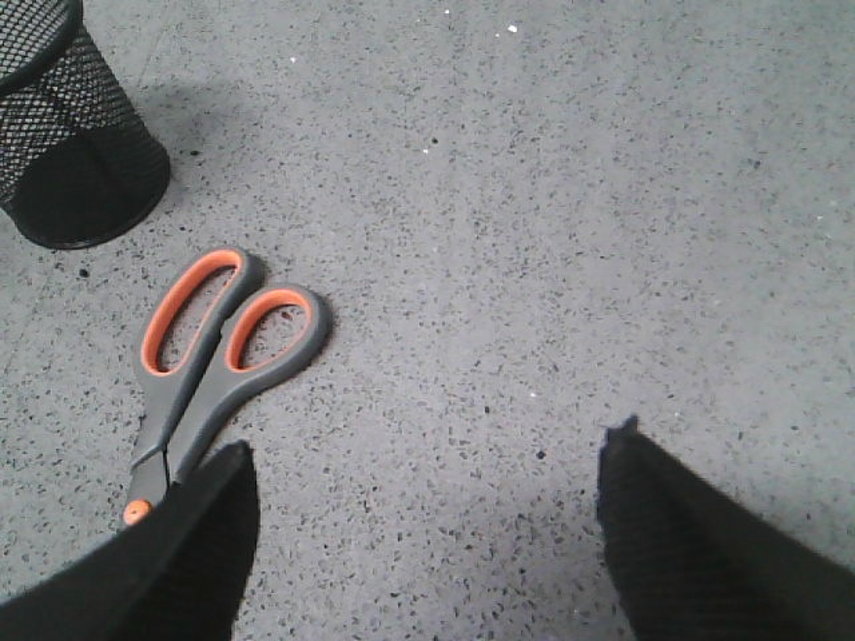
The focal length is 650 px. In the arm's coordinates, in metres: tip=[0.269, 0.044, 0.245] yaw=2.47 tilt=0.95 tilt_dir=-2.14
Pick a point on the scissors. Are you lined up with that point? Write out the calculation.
Scissors: pixel (214, 361)
Where the gripper would land if lowered straight down: (489, 606)
Error right in the image ≈ -0.105 m
Error up in the image ≈ 0.095 m
Image right, in the arm's axes = (cos(yaw), sin(yaw)) = (cos(2.47), sin(2.47)) = (-0.783, 0.622)
Image up, in the arm's axes = (-sin(yaw), cos(yaw)) = (-0.622, -0.783)
Move = error right × image right + error up × image up = -0.105 × (-0.783, 0.622) + 0.095 × (-0.622, -0.783) = (0.023, -0.140) m
Goal = tip + move = (0.269, 0.044) + (0.023, -0.140) = (0.292, -0.096) m
Length of the move = √(0.023² + (-0.140)²) = 0.142 m
Lined up (within 0.02 m)? 0.142 ≥ 0.02, so no
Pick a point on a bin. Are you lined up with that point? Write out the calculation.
Bin: pixel (67, 134)
Where the gripper would land if lowered straight down: (489, 606)
Error right in the image ≈ -0.161 m
Error up in the image ≈ 0.181 m
Image right, in the arm's axes = (cos(yaw), sin(yaw)) = (cos(2.47), sin(2.47)) = (-0.783, 0.622)
Image up, in the arm's axes = (-sin(yaw), cos(yaw)) = (-0.622, -0.783)
Move = error right × image right + error up × image up = -0.161 × (-0.783, 0.622) + 0.181 × (-0.622, -0.783) = (0.013, -0.242) m
Goal = tip + move = (0.269, 0.044) + (0.013, -0.242) = (0.282, -0.198) m
Length of the move = √(0.013² + (-0.242)²) = 0.242 m
Lined up (within 0.02 m)? 0.242 ≥ 0.02, so no
